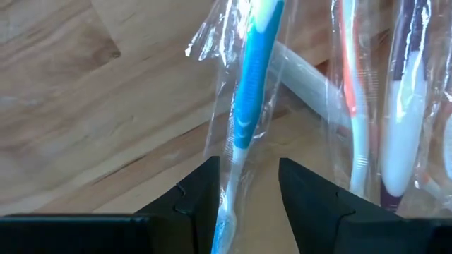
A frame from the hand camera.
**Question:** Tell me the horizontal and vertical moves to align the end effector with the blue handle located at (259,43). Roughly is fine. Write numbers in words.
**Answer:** Zero centimetres right / six centimetres up.

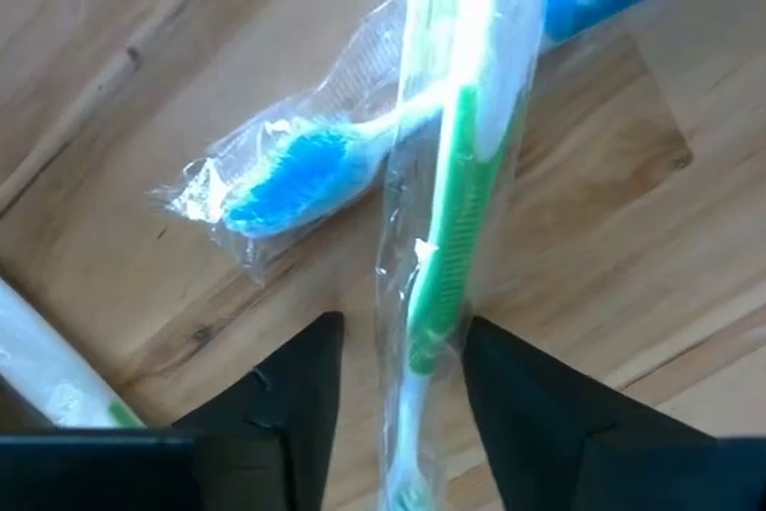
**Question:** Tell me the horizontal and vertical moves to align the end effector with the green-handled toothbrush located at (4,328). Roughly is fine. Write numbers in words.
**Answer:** Eight centimetres left / one centimetre up.

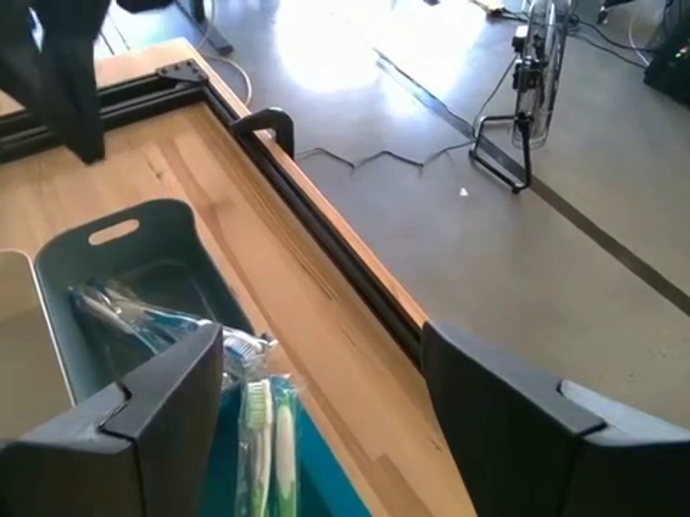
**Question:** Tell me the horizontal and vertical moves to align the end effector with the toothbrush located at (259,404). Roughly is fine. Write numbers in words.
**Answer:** Three centimetres left / fifteen centimetres down.

